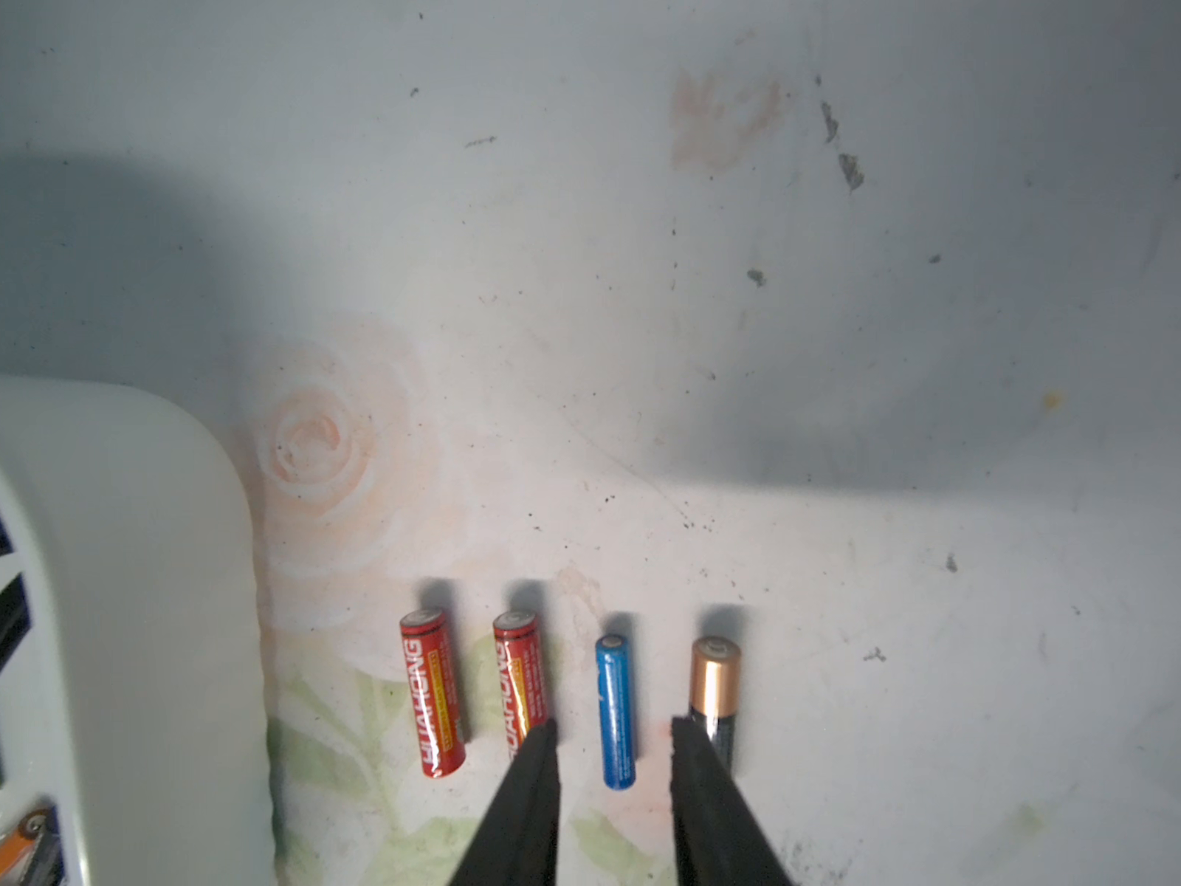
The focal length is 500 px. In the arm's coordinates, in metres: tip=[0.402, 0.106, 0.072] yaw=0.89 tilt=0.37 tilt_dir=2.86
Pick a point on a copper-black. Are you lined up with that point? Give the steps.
Copper-black: pixel (716, 675)
Going straight down, the gripper lands at: (628, 603)
Error right in the image ≈ 0.026 m
Error up in the image ≈ -0.013 m
Image right, in the arm's axes = (cos(yaw), sin(yaw)) = (cos(0.89), sin(0.89)) = (0.629, 0.777)
Image up, in the arm's axes = (-sin(yaw), cos(yaw)) = (-0.777, 0.629)
Move = error right · image right + error up · image up = 0.026 · (0.629, 0.777) + (-0.013) · (-0.777, 0.629) = (0.026, 0.012) m
New position = tip + move = (0.402, 0.106) + (0.026, 0.012) = (0.428, 0.118) m
Length of the move = √(0.026² + 0.012²) = 0.029 m
Lined up (within 0.02 m)? 0.029 ≥ 0.02, so no
